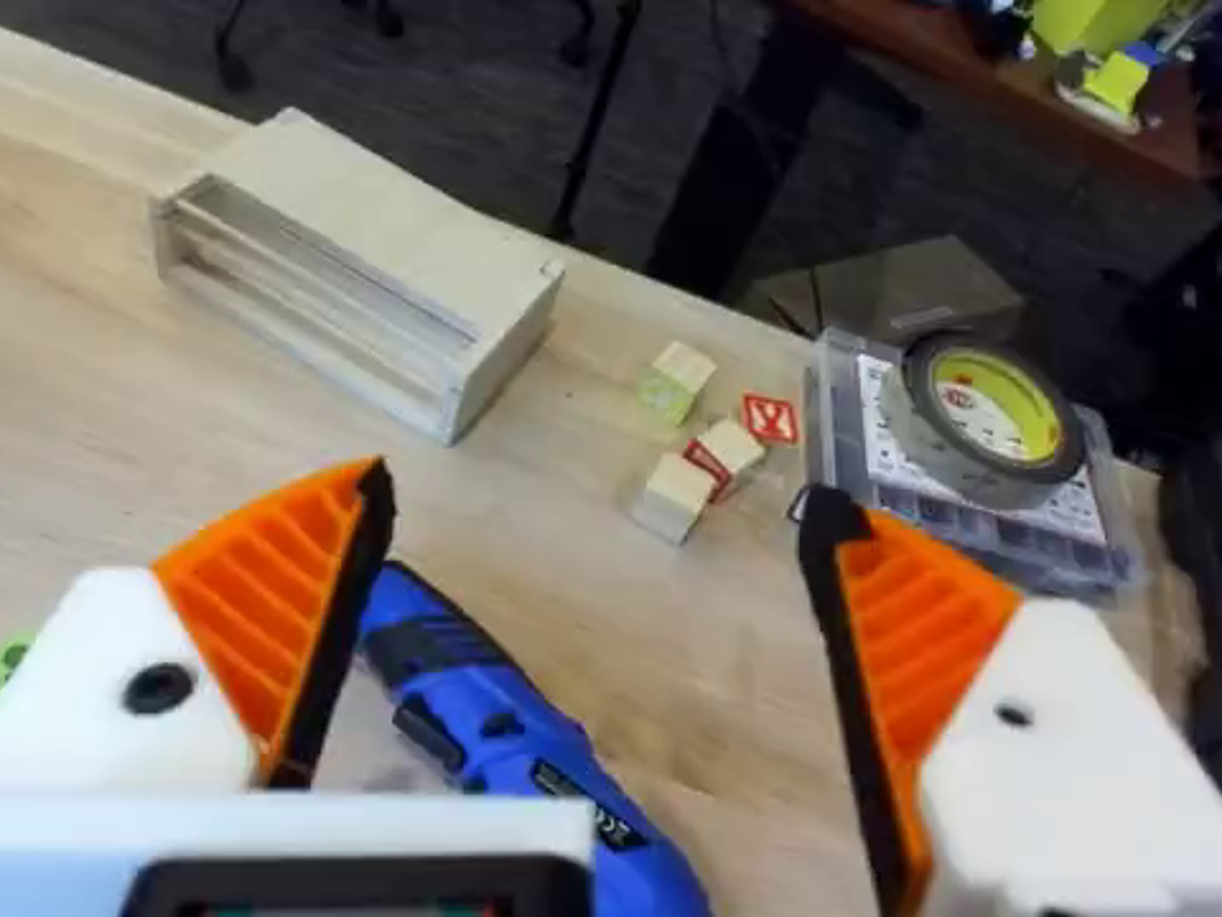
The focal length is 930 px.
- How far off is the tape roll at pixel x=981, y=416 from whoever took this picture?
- About 55.5 cm
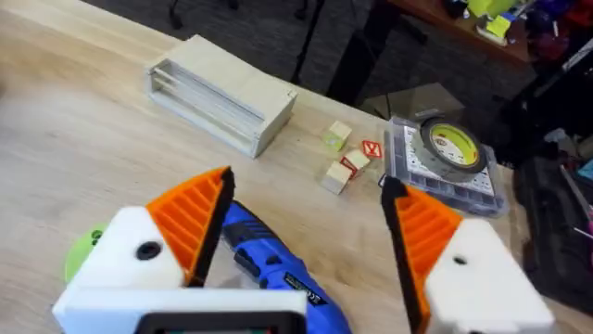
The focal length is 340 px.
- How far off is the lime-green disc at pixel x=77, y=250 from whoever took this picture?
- About 33.0 cm
